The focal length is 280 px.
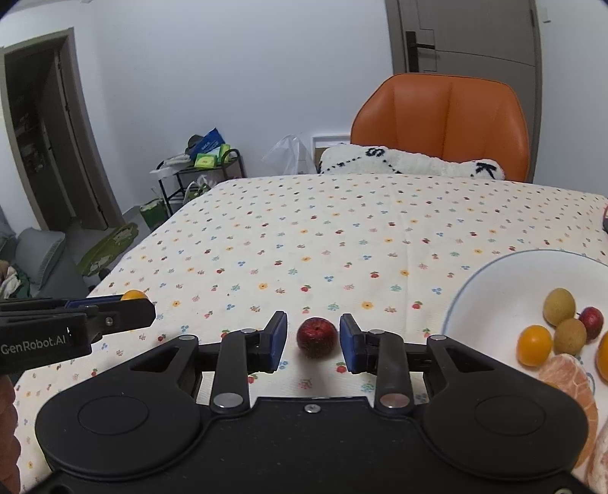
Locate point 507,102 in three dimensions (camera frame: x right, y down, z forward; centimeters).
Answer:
(44.4, -34.0, 46.8)

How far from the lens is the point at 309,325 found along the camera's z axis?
0.563 feet

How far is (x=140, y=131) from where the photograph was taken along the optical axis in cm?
186.1

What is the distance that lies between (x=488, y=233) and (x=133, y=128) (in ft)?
8.289

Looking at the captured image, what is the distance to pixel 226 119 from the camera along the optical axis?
65.77 inches

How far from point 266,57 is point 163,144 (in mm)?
1082

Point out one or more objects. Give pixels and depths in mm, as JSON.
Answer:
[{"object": "small dark red round fruit", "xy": [316, 337], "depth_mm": 165}, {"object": "small orange citrus", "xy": [535, 345], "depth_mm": 119}]

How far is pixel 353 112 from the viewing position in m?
1.472

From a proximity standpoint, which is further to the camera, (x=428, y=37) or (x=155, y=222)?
(x=155, y=222)

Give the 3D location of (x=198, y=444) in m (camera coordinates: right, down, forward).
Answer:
(-0.022, 0.037, 0.041)

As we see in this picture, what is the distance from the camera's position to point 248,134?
5.588ft

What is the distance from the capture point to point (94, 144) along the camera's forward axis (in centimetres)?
184.2

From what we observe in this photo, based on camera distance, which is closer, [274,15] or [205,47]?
[274,15]

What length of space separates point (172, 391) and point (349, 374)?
4.88 inches

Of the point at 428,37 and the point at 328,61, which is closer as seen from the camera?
the point at 428,37

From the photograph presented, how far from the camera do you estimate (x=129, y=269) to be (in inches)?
11.25

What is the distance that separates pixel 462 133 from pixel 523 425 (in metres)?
0.724

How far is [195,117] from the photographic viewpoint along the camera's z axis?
5.591 feet
